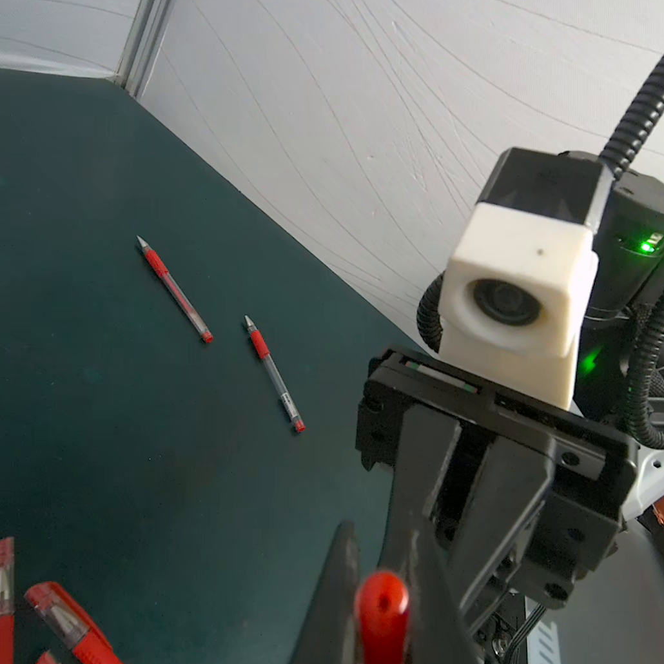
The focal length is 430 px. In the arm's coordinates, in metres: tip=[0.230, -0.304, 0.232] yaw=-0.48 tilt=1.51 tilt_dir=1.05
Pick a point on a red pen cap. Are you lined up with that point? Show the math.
Red pen cap: pixel (383, 606)
Spot straight below the gripper: below the image
Error right in the image ≈ -0.009 m
Error up in the image ≈ -0.019 m, after correcting for the viewing angle (in raw pixels, the point is above the landing spot)
Image right, in the arm's axes = (cos(yaw), sin(yaw)) = (cos(-0.48), sin(-0.48)) = (0.887, -0.462)
Image up, in the arm's axes = (-sin(yaw), cos(yaw)) = (0.462, 0.887)
Move = error right × image right + error up × image up = -0.009 × (0.887, -0.462) + (-0.019) × (0.462, 0.887) = (-0.017, -0.013) m
New position = tip + move = (0.230, -0.304) + (-0.017, -0.013) = (0.213, -0.317) m
Distance to move = √((-0.017)² + (-0.013)²) = 0.021 m
Lined up (within 0.02 m)? 0.021 ≥ 0.02, so no
